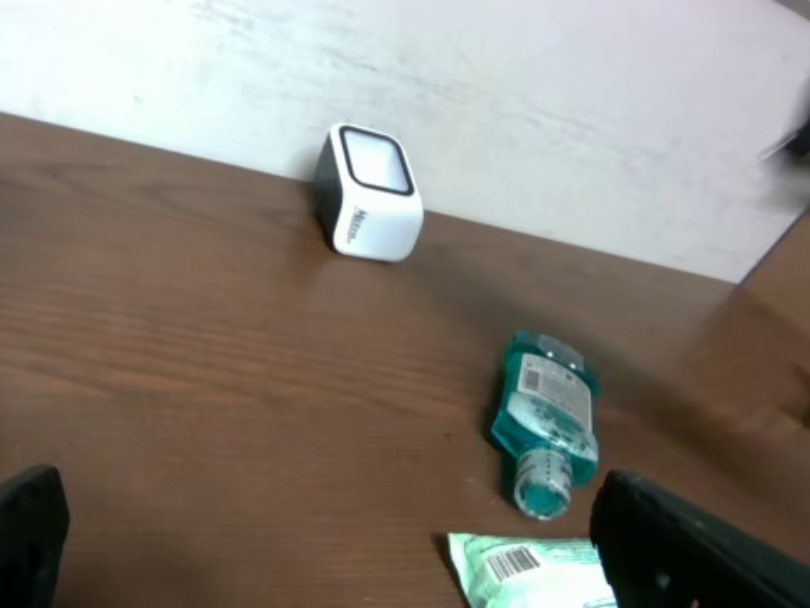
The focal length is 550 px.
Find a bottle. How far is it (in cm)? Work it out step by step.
Pixel: (542, 429)
Edge pixels: (491, 425), (593, 425)
Apparent span = 593 - 491 = 102 px
Actual span: about 7.0 cm
Distance = focal length * actual span / apparent span = 550 * 7.0 / 102 = 37.7 cm
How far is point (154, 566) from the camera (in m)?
0.234
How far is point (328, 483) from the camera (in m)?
0.302
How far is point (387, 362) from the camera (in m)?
0.408
